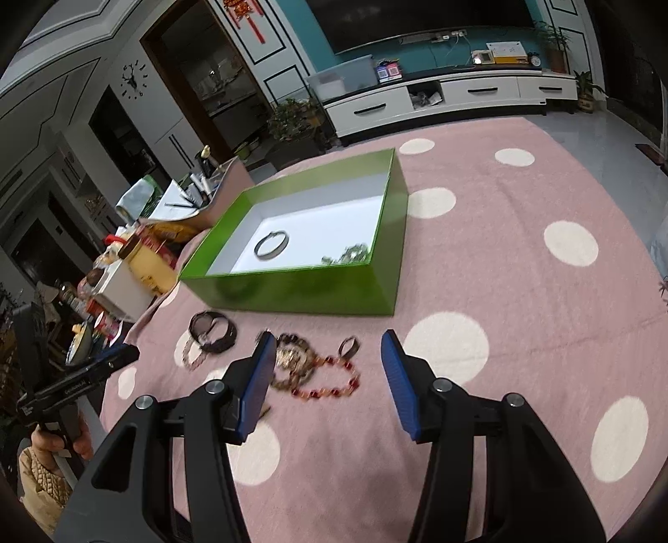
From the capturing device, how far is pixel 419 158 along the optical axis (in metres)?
0.403

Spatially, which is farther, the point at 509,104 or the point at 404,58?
the point at 404,58

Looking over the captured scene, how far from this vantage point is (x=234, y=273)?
24.8 centimetres

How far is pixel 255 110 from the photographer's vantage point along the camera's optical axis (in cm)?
321.1

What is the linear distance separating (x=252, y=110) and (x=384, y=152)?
3836mm

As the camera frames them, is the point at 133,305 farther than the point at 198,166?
No

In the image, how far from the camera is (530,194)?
0.806 ft

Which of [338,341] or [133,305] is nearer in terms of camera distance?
[338,341]

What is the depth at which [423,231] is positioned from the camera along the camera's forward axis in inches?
11.21

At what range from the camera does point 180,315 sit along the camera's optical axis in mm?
385

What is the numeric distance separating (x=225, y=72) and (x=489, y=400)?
14.906ft

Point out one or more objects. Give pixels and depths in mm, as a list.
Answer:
- cloth (521, 292): 183 mm

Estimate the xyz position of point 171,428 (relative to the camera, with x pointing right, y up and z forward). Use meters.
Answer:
(-0.052, -0.052, 0.061)

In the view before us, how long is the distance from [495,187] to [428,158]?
0.147 meters

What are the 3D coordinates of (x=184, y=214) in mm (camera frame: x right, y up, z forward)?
(-330, 128, 506)

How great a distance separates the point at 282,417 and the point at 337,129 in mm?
1900

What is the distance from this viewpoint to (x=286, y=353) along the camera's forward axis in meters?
0.247

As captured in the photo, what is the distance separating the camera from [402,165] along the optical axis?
1.344ft
